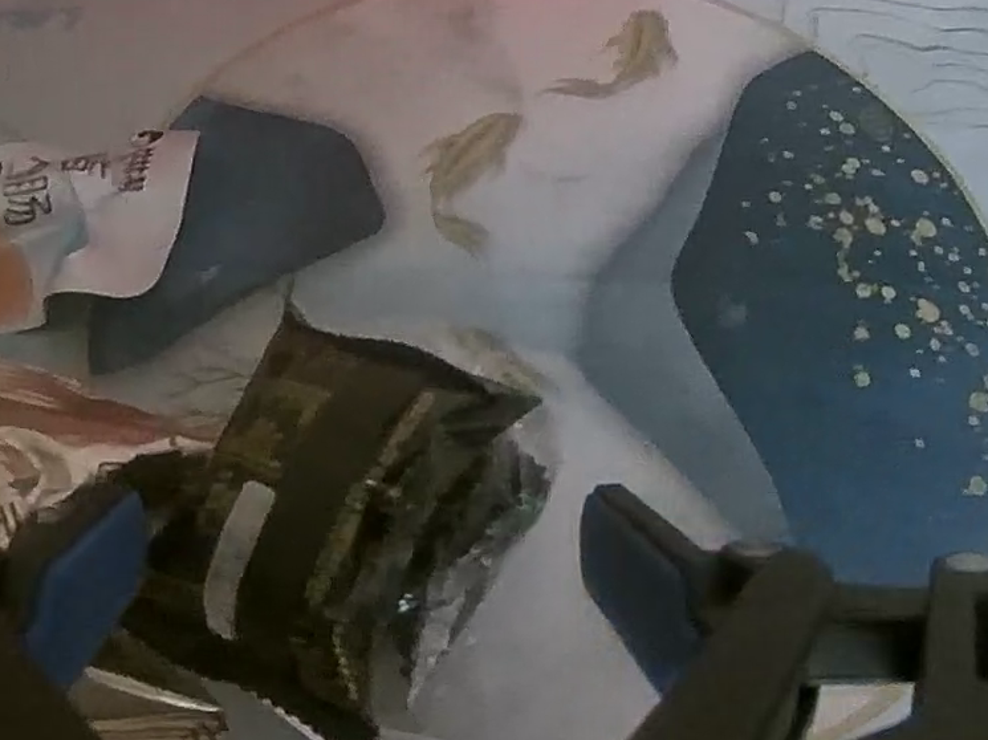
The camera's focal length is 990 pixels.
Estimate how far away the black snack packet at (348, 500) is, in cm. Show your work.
Real span: about 6.5 cm
Endpoints: (223, 678), (446, 363)
Span in the image = sqrt((446 - 223)^2 + (678 - 363)^2) = 386 px
Distance from the camera = focal length * real span / span in the image = 990 * 6.5 / 386 = 16.7 cm
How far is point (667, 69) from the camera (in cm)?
28.3
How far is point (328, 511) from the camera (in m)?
0.15
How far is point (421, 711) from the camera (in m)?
0.18
